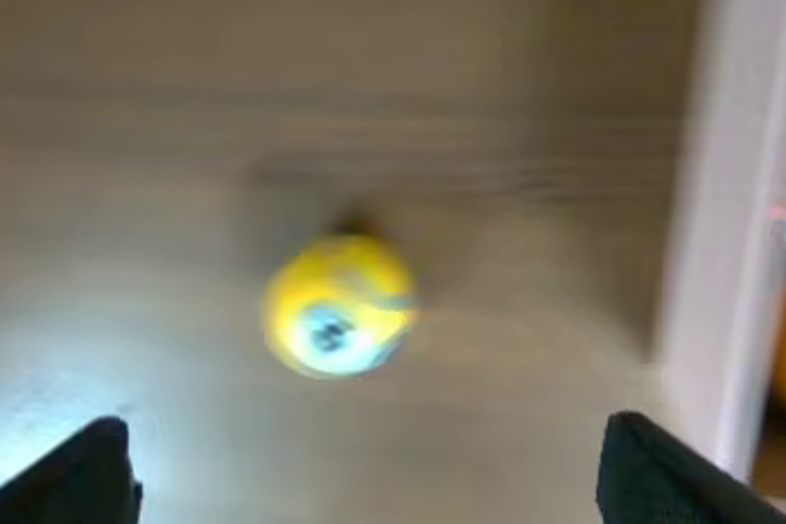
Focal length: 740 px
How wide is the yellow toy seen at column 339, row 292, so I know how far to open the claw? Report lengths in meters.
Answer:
Around 0.063 meters, I'd say.
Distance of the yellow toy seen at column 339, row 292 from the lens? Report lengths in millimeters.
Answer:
Around 290 millimeters.
